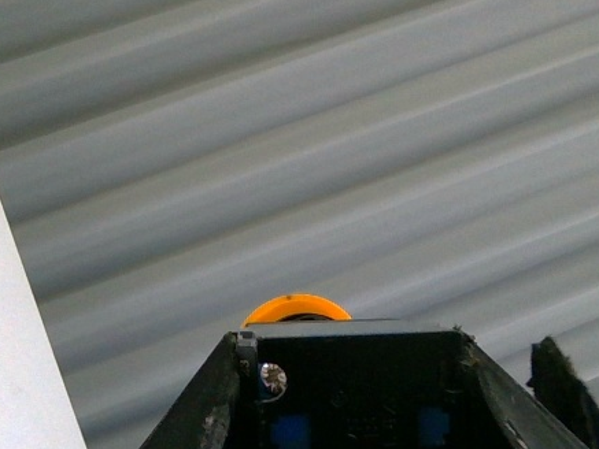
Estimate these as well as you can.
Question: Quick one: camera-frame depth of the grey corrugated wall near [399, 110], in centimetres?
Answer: 97.0cm

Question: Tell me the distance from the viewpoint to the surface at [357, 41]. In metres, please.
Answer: 0.963m

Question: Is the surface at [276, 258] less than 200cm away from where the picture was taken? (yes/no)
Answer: yes

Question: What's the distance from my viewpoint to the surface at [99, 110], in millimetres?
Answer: 910mm

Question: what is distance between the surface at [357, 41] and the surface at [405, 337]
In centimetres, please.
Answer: 94.1cm

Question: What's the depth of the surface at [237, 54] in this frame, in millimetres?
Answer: 965mm

